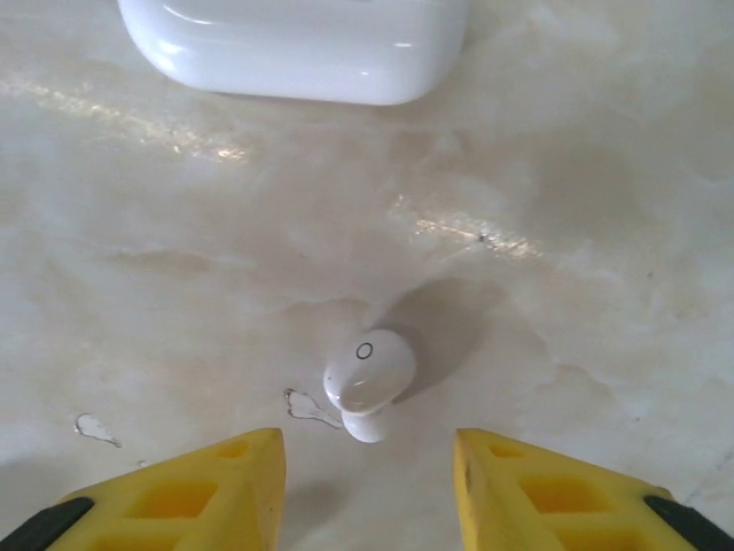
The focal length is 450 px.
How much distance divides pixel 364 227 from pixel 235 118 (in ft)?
0.117

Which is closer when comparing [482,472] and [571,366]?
[482,472]

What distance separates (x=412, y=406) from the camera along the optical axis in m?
0.114

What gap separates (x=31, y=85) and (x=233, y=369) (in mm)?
72

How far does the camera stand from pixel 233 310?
10.5 centimetres

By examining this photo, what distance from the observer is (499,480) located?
6.8 cm

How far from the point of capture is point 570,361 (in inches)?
4.50

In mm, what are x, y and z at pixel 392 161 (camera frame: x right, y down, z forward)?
(6, -26, 99)

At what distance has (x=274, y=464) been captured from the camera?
0.084 meters

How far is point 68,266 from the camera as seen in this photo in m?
0.099

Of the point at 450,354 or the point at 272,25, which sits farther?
the point at 450,354

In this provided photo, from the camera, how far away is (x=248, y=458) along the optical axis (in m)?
0.076

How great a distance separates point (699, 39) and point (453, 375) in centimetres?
9.2

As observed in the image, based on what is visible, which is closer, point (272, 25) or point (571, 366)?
point (272, 25)

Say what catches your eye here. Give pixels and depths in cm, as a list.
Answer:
- table (172,287): 10.2 cm
- white earbud (367,373): 11.1 cm

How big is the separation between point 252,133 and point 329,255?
0.101 ft

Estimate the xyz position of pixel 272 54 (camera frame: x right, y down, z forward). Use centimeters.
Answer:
(-1.6, -3.7, 7.4)

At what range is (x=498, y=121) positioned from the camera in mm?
98
